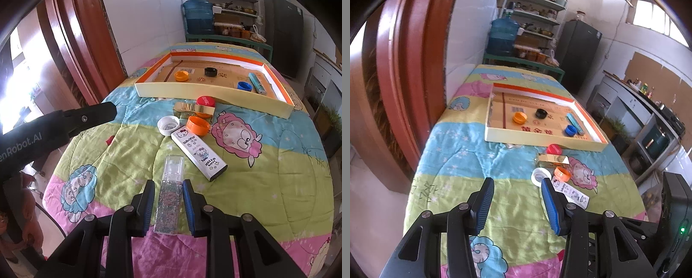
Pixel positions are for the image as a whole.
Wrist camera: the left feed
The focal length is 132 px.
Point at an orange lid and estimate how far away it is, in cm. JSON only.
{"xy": [197, 126], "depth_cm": 15.3}
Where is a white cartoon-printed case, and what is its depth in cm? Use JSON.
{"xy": [198, 153], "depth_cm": 14.4}
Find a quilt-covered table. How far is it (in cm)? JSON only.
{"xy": [132, 154], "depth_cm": 17.1}
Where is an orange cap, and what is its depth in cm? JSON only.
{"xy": [181, 75], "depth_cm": 26.2}
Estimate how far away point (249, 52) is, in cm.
42.7
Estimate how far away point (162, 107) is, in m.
0.215
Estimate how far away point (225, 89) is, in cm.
17.6
